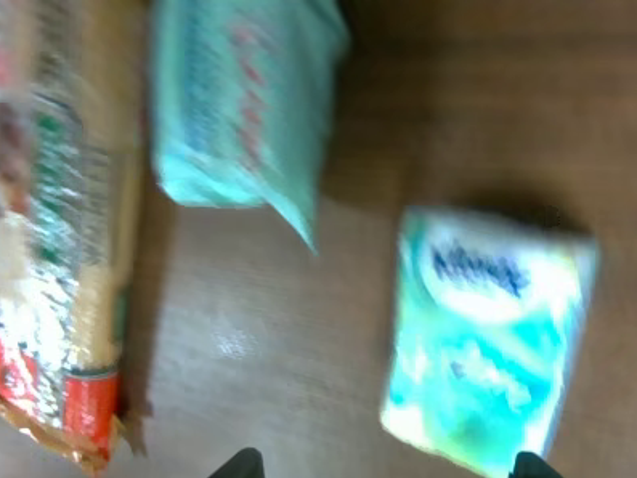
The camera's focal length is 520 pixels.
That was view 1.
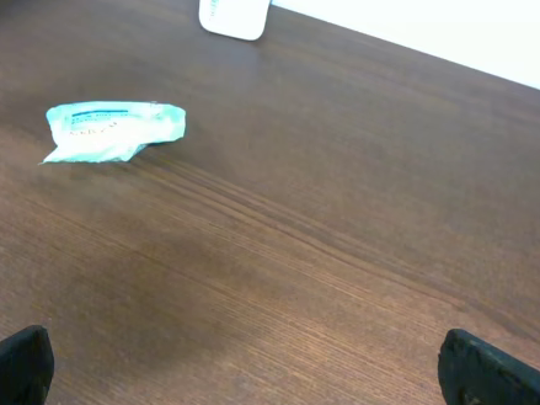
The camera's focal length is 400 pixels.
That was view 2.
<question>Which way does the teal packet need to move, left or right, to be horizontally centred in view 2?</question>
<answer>right</answer>
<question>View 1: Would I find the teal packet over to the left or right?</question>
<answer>right</answer>
